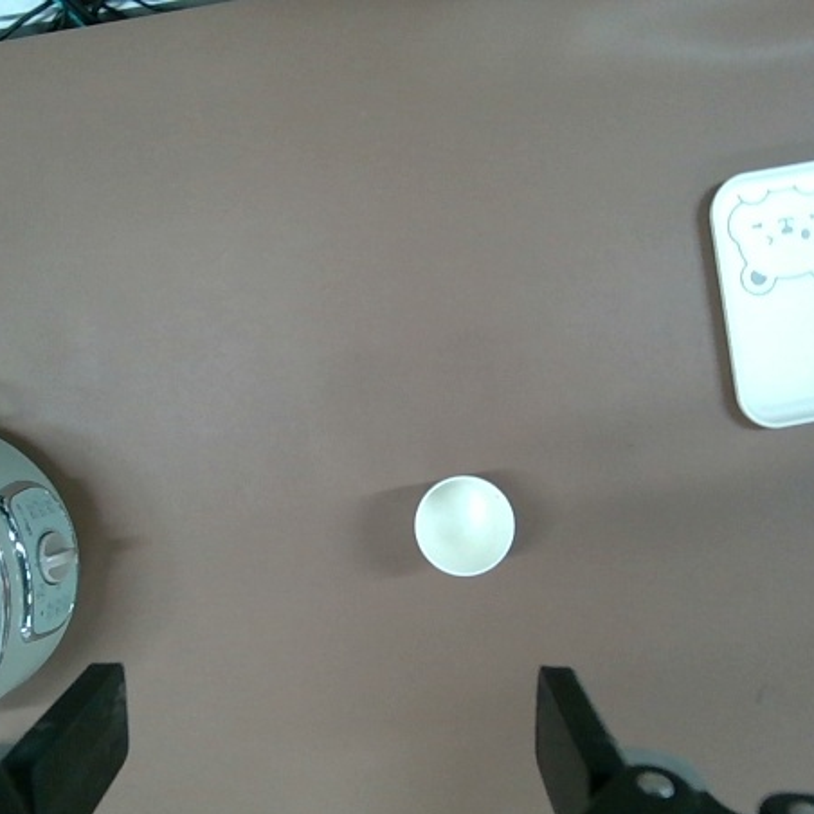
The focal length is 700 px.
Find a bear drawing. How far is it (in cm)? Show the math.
Pixel: (784, 233)
Edges: (781, 189), (796, 276)
Apparent size = √((796 − 781)² + (276 − 189)²) = 88 px
Actual size ≈ 7.7 cm
Distance from the camera = focal length × actual size / apparent size = 700 × 7.7 / 88 = 61.2 cm
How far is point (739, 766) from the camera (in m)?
0.632
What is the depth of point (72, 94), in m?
0.603
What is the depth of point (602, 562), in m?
0.623
